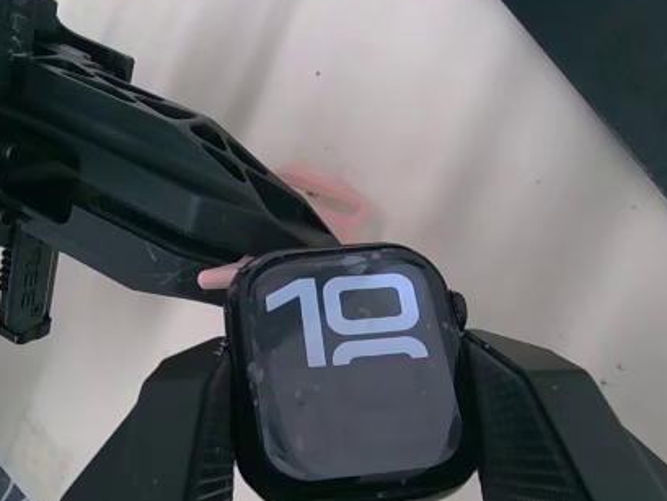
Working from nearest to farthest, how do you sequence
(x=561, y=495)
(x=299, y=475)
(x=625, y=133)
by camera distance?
(x=561, y=495) < (x=299, y=475) < (x=625, y=133)

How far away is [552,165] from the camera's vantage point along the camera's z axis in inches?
6.60

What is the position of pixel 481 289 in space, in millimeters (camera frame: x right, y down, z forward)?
(38, 10, 169)

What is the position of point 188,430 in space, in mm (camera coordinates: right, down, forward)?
(-16, 20, 68)

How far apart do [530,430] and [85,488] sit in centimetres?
4.8

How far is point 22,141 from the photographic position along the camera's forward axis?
118 millimetres

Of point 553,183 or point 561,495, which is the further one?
point 553,183

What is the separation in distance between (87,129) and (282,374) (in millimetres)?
59

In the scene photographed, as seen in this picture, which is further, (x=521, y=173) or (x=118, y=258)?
(x=521, y=173)

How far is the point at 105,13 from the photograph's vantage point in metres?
0.297

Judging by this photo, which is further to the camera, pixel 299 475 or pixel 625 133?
pixel 625 133

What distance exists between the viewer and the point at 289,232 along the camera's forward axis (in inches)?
4.47

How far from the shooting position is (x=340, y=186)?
0.201m

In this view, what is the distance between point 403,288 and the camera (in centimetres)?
10.0

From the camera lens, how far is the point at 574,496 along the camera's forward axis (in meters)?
0.062

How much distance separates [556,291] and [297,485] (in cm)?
9.7

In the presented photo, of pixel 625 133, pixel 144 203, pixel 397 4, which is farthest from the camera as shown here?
pixel 397 4

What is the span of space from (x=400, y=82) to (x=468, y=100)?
24 millimetres

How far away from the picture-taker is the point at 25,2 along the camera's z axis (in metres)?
0.114

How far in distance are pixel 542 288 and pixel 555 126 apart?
0.138 ft

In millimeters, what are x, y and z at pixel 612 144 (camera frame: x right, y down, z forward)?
(67, -25, 161)

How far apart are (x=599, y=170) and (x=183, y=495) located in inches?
5.32

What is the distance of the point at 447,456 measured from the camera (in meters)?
0.088
